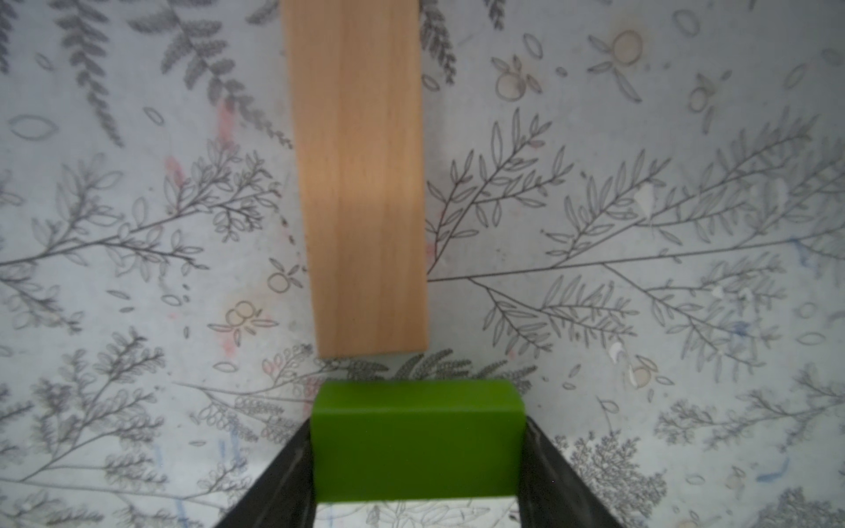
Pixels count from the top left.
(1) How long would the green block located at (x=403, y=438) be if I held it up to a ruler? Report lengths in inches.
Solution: 2.3 inches
